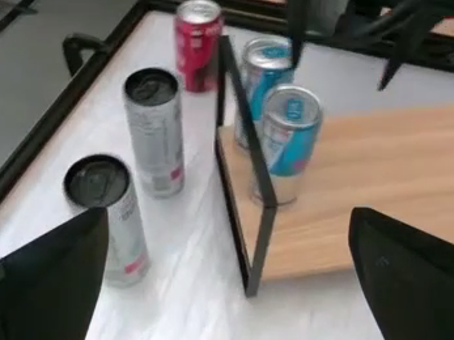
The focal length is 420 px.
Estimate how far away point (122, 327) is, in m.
0.422
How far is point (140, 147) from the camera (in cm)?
44.8
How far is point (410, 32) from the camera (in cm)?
30.2
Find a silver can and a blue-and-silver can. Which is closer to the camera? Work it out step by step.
Silver can: pixel (152, 93), depth ≈ 41.0 cm
Blue-and-silver can: pixel (292, 119), depth ≈ 36.0 cm
Comparison: 36.0 < 41.0
Closer to the camera: blue-and-silver can
